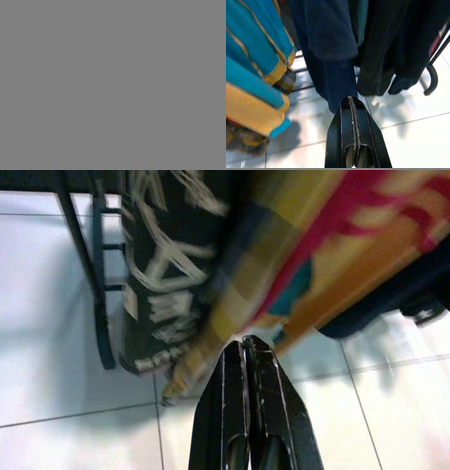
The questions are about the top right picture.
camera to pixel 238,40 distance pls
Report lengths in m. approximately 0.367 metres
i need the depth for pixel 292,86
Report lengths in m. approximately 0.749 metres
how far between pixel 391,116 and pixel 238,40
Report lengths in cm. approximately 72.4 centimetres
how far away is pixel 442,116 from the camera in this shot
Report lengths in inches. approximately 28.4 inches
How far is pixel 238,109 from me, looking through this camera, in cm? approximately 32.0 centimetres
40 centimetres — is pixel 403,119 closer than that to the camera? no
